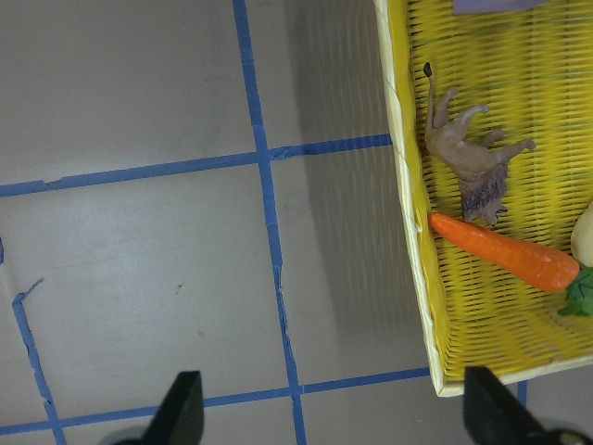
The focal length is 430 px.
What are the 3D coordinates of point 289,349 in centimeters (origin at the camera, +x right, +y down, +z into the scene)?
(-0.8, 12.2, 42.0)

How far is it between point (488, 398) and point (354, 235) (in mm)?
270

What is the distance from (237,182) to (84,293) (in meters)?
0.176

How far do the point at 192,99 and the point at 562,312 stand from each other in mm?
388

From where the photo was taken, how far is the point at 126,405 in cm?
42.7

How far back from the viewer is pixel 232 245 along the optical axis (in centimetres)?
39.0

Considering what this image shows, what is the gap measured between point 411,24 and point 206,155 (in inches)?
7.87

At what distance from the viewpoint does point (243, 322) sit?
0.410 metres

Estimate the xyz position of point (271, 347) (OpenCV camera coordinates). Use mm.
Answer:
(-26, 120, 418)

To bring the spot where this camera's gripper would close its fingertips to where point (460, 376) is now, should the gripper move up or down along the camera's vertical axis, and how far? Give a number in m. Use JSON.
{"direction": "down", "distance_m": 0.070}

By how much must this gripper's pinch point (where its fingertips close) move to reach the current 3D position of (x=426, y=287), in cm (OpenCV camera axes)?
(8.9, -0.8, 17.6)

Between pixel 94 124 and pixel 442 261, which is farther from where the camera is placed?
pixel 442 261

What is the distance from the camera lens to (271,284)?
40.2 cm

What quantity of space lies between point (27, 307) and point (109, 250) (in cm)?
9.8

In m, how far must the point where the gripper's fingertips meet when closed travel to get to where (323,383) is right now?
0.290

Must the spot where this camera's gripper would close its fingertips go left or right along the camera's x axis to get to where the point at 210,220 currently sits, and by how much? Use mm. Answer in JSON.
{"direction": "left", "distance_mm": 90}

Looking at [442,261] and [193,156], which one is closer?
[193,156]

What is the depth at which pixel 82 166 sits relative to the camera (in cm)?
36.7

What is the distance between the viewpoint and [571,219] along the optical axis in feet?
1.297

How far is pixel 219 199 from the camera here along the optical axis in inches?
14.94

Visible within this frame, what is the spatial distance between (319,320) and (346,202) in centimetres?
11.7

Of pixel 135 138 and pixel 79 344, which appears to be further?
pixel 79 344

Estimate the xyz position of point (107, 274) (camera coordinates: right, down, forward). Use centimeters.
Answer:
(-17.4, 4.6, 39.2)

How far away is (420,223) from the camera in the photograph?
1.083 ft

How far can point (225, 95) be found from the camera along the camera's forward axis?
0.358 metres
